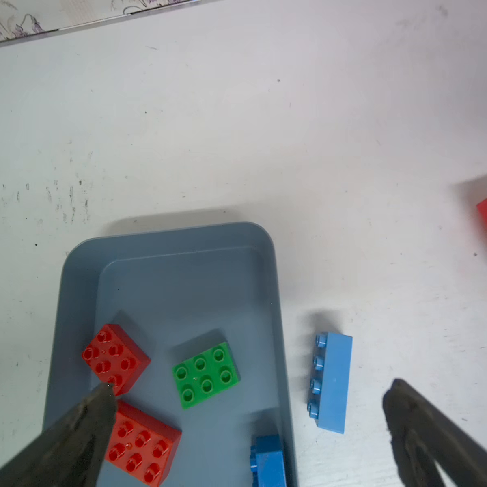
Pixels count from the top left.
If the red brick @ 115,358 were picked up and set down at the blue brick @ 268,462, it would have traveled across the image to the right.
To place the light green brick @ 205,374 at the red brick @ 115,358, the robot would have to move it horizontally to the left in the image.
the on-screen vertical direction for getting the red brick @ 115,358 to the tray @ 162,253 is up
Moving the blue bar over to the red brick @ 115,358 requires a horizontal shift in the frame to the left.
